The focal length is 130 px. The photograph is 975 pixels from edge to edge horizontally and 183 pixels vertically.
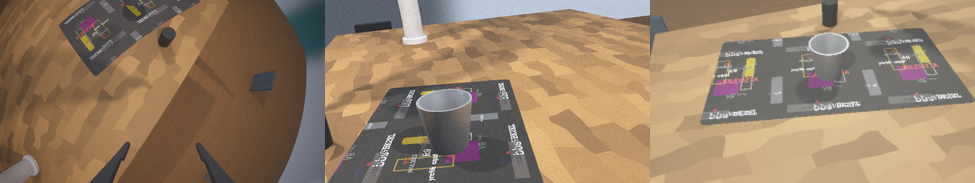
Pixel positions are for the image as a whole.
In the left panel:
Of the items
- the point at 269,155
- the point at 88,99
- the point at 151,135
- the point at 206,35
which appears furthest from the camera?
the point at 269,155

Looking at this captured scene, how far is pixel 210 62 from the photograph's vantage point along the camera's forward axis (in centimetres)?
141.1

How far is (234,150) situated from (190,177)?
0.69m

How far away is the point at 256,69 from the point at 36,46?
2.35 meters

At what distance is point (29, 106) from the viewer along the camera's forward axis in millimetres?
284

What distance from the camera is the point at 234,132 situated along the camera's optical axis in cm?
144.8

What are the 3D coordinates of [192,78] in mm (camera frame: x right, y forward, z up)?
(318, 1345, 139)

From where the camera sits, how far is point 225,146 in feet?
4.62

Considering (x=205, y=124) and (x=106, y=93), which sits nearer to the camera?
(x=106, y=93)

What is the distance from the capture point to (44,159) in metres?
0.28

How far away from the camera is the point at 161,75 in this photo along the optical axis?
397 millimetres

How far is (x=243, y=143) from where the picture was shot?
148.3 centimetres

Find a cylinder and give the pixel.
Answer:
[166,37]

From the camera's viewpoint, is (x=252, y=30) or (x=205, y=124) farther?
(x=252, y=30)

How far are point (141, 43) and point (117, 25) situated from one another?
0.11 metres

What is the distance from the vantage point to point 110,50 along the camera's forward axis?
365 mm

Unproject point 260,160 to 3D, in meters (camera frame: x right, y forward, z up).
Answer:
(1.769, 1.594, -1.239)

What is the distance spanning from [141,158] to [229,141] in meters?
1.12
